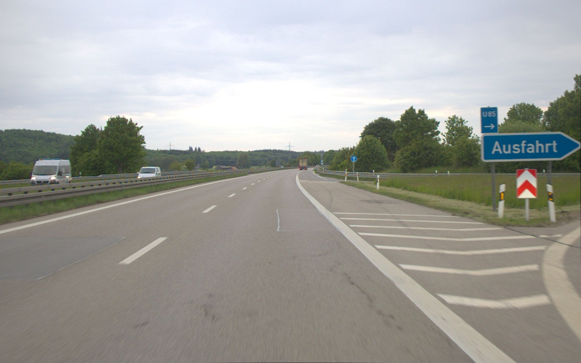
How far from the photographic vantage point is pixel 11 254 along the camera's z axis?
17.3 m

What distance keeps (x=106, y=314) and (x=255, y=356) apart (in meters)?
2.74

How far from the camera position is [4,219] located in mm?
27199

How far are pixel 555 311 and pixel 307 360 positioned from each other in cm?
382

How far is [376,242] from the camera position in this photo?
19983 millimetres

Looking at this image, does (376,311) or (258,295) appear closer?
(376,311)

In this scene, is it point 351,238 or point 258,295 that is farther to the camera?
point 351,238

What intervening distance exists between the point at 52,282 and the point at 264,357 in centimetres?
585

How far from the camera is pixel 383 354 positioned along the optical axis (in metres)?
8.31

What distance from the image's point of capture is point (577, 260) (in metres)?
16.6

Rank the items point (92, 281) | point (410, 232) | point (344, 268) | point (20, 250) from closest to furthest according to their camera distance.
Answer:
point (92, 281)
point (344, 268)
point (20, 250)
point (410, 232)

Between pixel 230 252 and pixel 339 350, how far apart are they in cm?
960

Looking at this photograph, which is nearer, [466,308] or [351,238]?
[466,308]

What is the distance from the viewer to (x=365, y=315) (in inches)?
417

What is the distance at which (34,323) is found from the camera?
9.79 m

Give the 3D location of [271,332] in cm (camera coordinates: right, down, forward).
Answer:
(-15, 140, 946)

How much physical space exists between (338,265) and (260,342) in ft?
22.5

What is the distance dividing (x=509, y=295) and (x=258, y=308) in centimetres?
309

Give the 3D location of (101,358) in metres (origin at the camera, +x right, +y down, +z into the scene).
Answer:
(-1.48, 1.41, 8.18)

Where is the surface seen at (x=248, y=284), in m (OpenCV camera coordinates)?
(-0.52, 1.35, 13.27)

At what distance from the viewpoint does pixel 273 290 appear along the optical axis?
1250 cm

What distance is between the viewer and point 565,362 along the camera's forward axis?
8000mm

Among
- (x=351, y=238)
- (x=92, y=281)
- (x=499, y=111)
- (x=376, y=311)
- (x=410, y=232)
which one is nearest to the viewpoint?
(x=376, y=311)
